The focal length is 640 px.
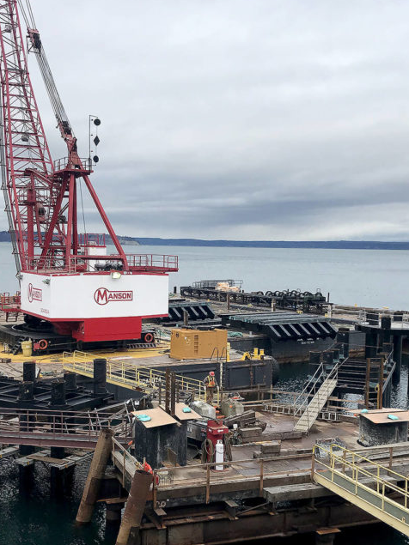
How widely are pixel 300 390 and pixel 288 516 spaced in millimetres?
31012

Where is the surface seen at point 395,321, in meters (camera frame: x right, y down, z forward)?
(17.03, 4.43, 57.66)

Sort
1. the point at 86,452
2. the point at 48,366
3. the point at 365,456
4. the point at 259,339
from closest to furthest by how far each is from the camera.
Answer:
the point at 365,456, the point at 86,452, the point at 48,366, the point at 259,339

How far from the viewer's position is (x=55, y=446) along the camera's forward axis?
85.6 feet

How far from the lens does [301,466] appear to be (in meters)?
22.3

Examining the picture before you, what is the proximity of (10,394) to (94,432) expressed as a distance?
6.21 m

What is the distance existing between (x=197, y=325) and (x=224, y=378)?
18704 millimetres

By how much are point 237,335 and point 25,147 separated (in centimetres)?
2629

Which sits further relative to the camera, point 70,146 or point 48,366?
point 70,146

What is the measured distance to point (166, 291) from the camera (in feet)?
151

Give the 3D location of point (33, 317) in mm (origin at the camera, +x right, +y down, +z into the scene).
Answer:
(-12857, 3444, 47770)

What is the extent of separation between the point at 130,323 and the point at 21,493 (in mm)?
18666

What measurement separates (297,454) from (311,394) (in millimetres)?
9357

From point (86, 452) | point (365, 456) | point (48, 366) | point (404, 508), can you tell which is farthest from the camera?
point (48, 366)

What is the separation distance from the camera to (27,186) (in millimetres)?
59431

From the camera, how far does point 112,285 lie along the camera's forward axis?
43.8m

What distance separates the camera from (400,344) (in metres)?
54.4

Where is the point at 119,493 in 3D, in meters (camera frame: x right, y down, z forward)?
(-3.40, 8.79, 25.02)

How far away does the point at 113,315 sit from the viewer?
44.2 metres

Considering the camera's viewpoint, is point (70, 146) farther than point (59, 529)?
Yes

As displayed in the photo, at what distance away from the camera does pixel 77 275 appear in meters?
42.9

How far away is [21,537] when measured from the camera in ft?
77.6

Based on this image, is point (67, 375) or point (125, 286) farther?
point (125, 286)
